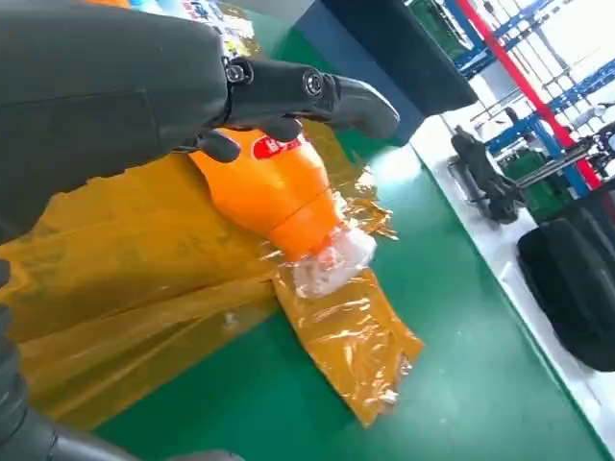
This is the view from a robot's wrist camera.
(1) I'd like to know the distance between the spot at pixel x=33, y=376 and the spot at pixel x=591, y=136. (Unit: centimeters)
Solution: 332.4
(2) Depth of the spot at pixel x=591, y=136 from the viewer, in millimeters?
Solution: 2739
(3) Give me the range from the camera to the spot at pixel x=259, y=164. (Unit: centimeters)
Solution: 24.6
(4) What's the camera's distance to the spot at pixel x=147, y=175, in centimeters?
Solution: 25.6
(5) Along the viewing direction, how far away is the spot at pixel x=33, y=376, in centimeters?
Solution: 16.6
